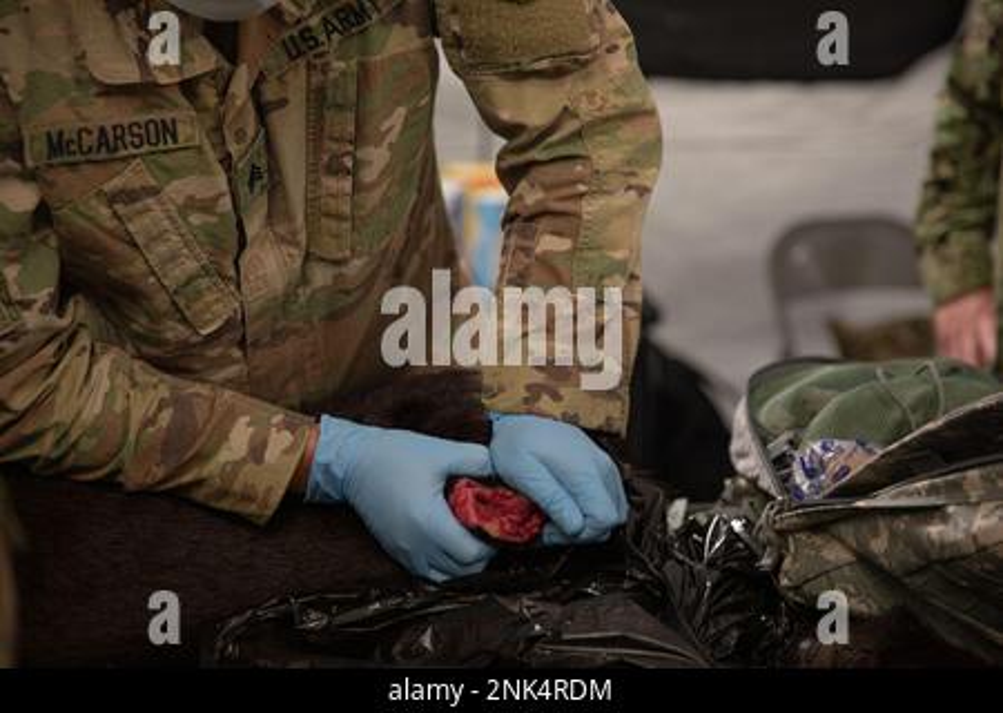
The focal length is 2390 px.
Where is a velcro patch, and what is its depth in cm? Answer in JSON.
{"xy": [110, 139], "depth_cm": 170.5}
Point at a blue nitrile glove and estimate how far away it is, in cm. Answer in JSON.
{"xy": [402, 493], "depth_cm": 166.9}
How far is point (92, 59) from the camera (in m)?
1.673
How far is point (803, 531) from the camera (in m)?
1.612
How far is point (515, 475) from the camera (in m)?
1.662
